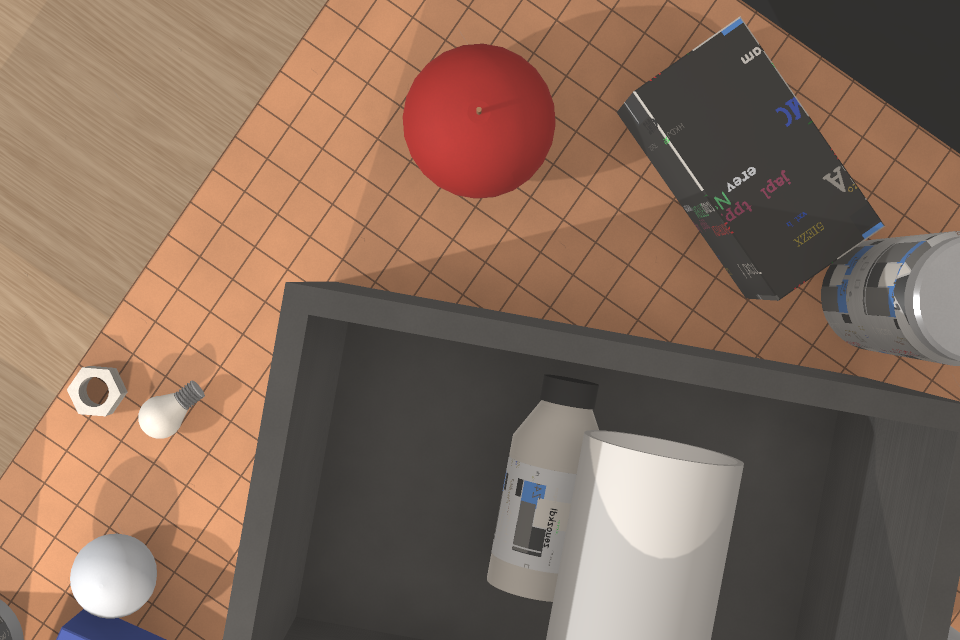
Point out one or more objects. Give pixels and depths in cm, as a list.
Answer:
- box [749, 165]: 59.9 cm
- bottle [541, 489]: 62.8 cm

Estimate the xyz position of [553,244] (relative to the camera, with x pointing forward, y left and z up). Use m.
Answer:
(0.677, -0.041, 0.042)

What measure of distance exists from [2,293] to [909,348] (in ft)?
3.73

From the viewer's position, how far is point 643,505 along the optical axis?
0.57 m

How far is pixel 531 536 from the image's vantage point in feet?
2.06

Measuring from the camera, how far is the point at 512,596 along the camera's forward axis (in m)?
0.68

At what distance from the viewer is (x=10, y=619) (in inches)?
26.60

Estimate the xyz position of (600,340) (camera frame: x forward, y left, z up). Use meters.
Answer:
(0.508, -0.050, -0.009)

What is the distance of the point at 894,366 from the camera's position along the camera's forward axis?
2.226ft

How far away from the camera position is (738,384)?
509mm

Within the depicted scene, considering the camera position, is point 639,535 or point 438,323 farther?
point 639,535

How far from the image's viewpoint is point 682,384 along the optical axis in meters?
0.68

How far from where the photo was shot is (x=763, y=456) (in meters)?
0.68

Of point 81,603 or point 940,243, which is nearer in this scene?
point 940,243

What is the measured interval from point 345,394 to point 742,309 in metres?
0.23

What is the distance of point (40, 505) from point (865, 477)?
0.45 m

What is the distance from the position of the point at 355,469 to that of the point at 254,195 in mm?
162

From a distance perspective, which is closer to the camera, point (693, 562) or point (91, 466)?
point (693, 562)
